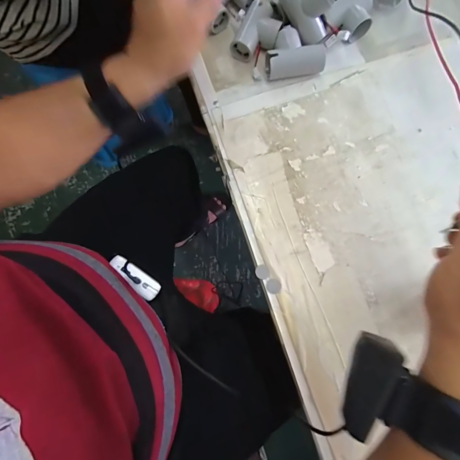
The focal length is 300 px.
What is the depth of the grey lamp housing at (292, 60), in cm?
40.0
